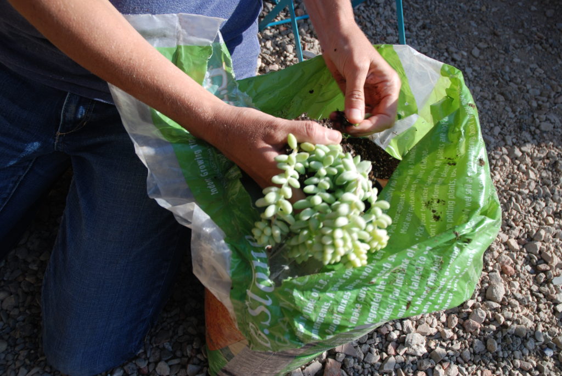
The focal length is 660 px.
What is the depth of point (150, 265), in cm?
104.5
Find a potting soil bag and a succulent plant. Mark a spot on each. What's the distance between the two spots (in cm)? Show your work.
Potting soil bag: pixel (229, 214), depth ≈ 87.0 cm
Succulent plant: pixel (324, 207), depth ≈ 75.4 cm
Gap across the image ≈ 11.8 cm
Depth gap = 87.0 - 75.4 = 11.6 cm
Straight-line distance = √(gap across the image² + depth gap²) = √(11.8² + 11.6²) = 16.5 cm
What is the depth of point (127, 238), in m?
1.00
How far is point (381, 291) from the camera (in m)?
0.78
